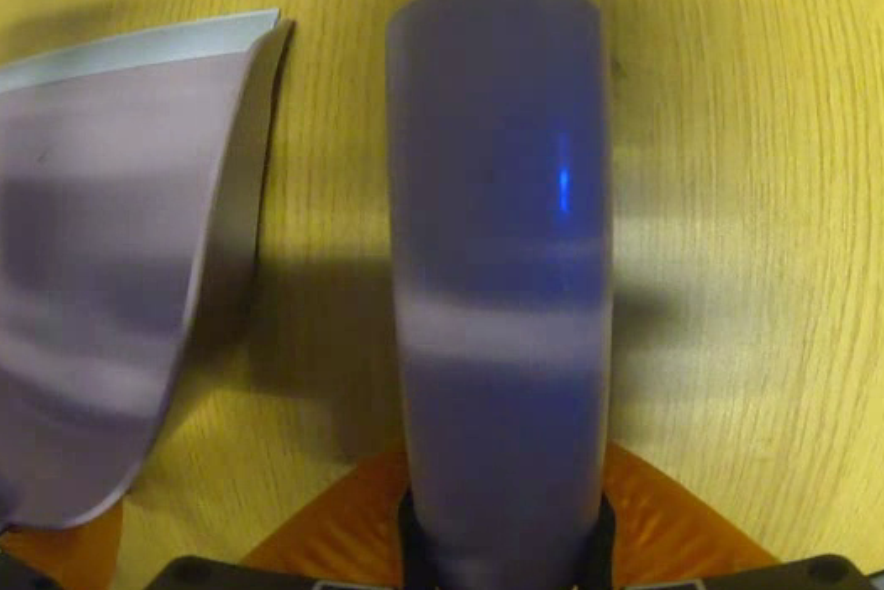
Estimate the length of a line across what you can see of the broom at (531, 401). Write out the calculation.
True size ~ 3.5 cm
Edges: (404, 405), (608, 400)
Size in pixels = sqrt((608 - 404)**2 + (405 - 400)**2) = 204 px
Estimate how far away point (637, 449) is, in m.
0.139
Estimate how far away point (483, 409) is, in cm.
8.2
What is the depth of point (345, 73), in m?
0.133
